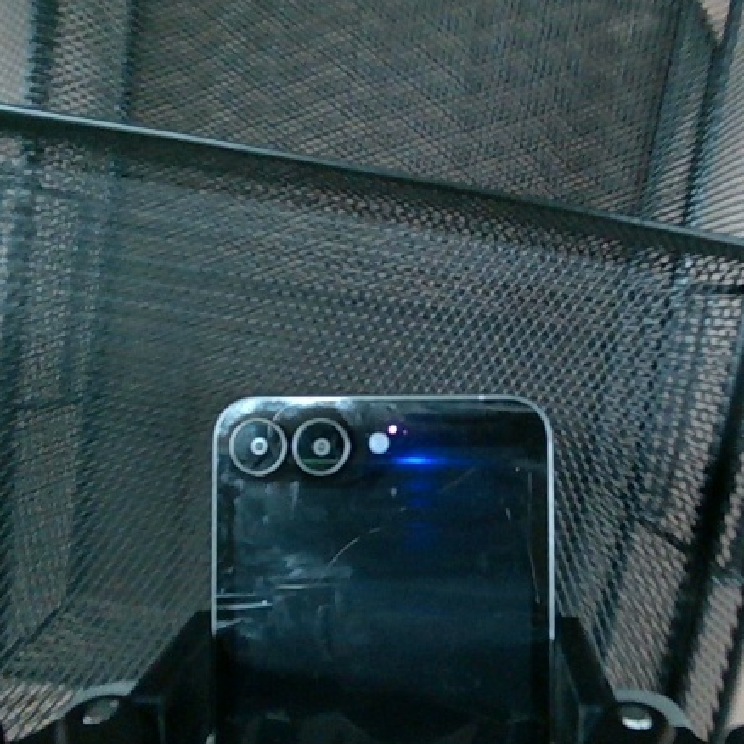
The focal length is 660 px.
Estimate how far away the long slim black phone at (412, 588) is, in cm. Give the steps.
Physical size ≈ 7.4 cm
Opposite edges: (212, 591), (552, 587)
Size in the image = sqrt((552 - 212)^2 + (591 - 587)^2) = 340 px
Distance = focal length * physical size / size in the image = 660 * 7.4 / 340 = 14.4 cm
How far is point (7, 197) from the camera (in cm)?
21.7
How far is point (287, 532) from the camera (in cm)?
14.2
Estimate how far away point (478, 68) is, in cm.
28.9
